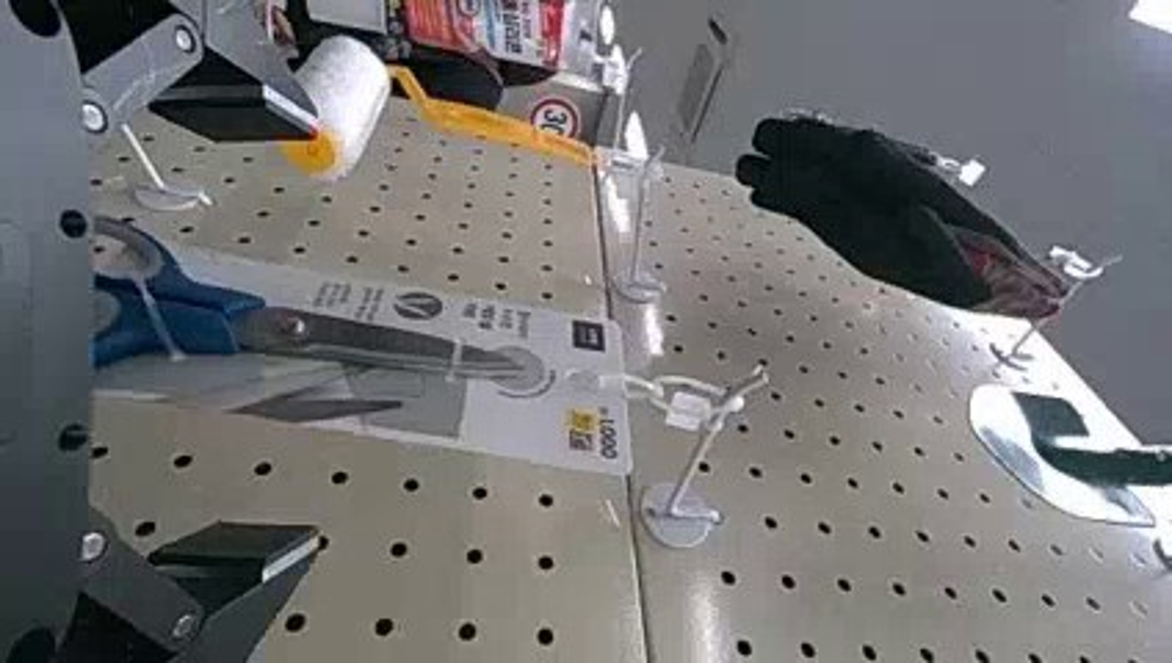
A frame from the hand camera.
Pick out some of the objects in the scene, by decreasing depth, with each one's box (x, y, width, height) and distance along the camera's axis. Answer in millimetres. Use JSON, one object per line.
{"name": "white pegboard hook", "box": [992, 246, 130, 121], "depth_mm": 405}
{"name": "white pegboard hook", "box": [614, 146, 52, 158], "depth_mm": 402}
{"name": "white pegboard hook", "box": [122, 124, 91, 89], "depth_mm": 338}
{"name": "black glove", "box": [738, 116, 290, 193], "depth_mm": 338}
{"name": "white paint roller", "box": [282, 36, 108, 146], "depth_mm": 290}
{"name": "white pegboard hook", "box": [641, 365, 127, 182], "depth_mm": 271}
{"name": "blue-handled scissors", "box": [91, 218, 434, 160], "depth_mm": 169}

